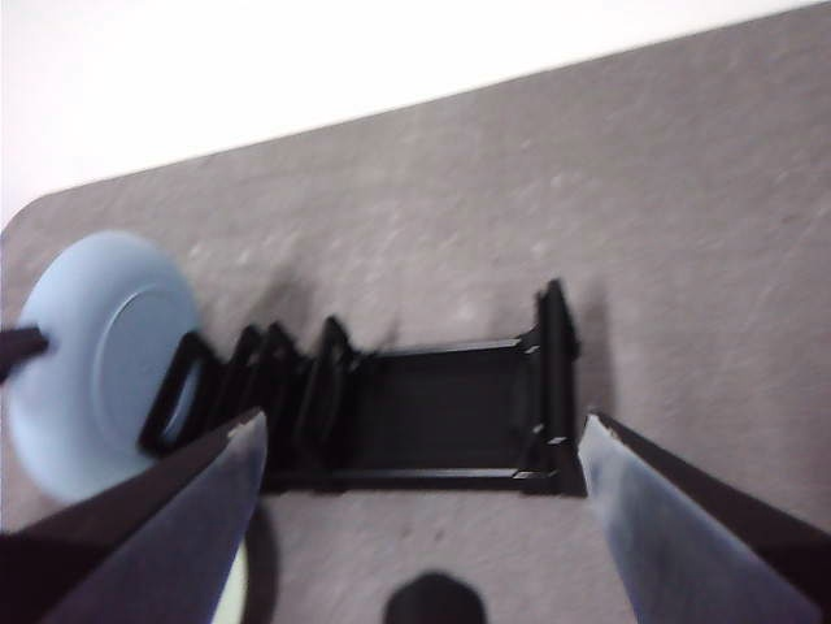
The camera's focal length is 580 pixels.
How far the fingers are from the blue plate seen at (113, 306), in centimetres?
Approximately 32.8 centimetres.
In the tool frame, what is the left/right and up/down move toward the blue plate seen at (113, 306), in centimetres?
Left: 20.5 centimetres, then down: 6.5 centimetres.
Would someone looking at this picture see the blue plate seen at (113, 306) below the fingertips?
No.
